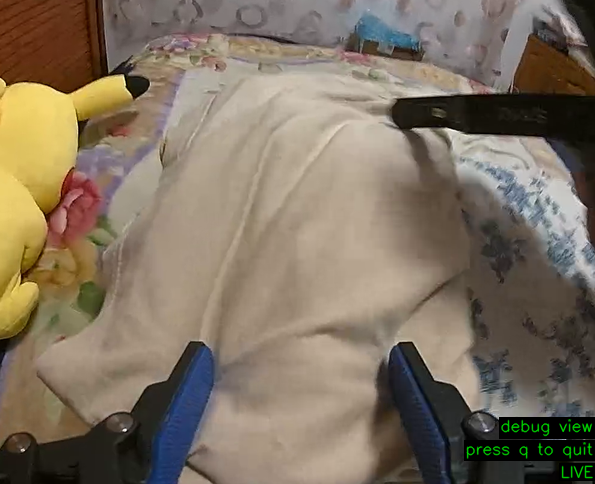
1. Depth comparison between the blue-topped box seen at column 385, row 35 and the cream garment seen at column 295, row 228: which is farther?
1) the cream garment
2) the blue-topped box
2)
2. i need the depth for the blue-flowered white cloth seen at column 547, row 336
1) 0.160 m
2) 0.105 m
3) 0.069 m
1)
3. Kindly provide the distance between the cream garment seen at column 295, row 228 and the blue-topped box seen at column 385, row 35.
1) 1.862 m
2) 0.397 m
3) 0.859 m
1)
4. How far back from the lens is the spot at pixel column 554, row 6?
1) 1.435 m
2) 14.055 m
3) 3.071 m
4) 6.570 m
1)
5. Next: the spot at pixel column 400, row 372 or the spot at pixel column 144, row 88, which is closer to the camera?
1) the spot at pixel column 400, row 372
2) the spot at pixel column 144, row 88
1)
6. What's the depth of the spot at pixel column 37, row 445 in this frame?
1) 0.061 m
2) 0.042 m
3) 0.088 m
1)
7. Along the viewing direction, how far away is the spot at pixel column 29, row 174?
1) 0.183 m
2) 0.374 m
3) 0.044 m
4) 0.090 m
2)
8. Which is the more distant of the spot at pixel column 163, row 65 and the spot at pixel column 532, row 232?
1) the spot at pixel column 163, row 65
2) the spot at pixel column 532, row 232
1)
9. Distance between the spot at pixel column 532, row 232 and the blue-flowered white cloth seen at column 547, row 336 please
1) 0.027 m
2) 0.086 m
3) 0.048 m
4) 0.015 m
2)
